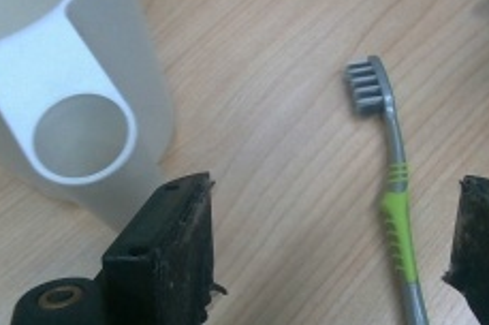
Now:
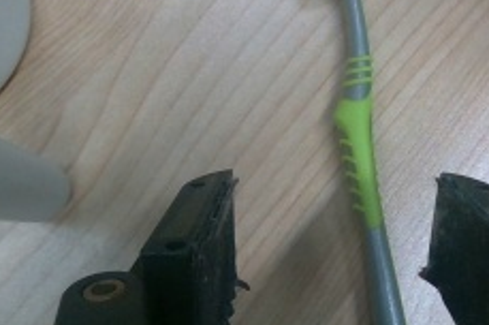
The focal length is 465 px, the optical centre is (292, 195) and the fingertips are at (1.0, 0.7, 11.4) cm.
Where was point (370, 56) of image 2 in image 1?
[406, 163]
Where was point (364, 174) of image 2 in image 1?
[404, 243]
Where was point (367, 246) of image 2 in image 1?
[407, 296]
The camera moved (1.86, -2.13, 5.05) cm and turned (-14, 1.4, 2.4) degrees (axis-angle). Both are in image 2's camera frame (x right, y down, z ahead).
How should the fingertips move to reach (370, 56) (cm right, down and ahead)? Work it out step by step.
Match in image 1: (406, 163)
Lens distortion: small
Without the rotation = (406, 163) rotated by (14, -1.4, -2.4) degrees = (395, 40)
Disparity in x = 395 - 370 = 25 px
Pixels from centre = 395 - 292 = 103 px
Depth = (focal length * move right - pixels from centre * move ahead) / disparity = (465 * 1.86 - 103 * 5.05) / 25 = (864.9 - 520.15) / 25 = 344.75 / 25 = 13.8 cm
Right of the camera = (x - centre x) * depth / focal length = (370 - 292) * 13.8 / 465 = 2.3 cm
Down from the camera = (y - centre y) * depth / focal length = (56 - 195) * 13.8 / 465 = -4.1 cm
Offset = (right, down, depth) - fingertips = (2.3, -4.1, 13.8) - (1.0, 0.7, 11.4) = (1.3, -4.8, 2.4) cm
Is that point where the fingertips would close? no
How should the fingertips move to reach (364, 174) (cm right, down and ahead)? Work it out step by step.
Match in image 1: (404, 243)
Lens distortion: small
Without the rotation = (404, 243) rotated by (14, -1.4, -2.4) degrees = (392, 124)
Disparity in y = 124 - 174 = -50 px
Pixels from centre = 124 - 195 = -71 px
Depth = (focal length * move down - pixels from centre * move ahead) / disparity = (465 * (-2.13) - (-71) * 5.05) / (-50) = (-990.45 - (-358.55)) / (-50) = -631.9 / (-50) = 12.6 cm
Right of the camera = (x - centre x) * depth / focal length = (364 - 292) * 12.6 / 465 = 2.0 cm
Down from the camera = (y - centre y) * depth / focal length = (174 - 195) * 12.6 / 465 = -0.6 cm
Offset = (right, down, depth) - fingertips = (2.0, -0.6, 12.6) - (1.0, 0.7, 11.4) = (1.0, -1.3, 1.2) cm
Is that point where the fingertips would close? no
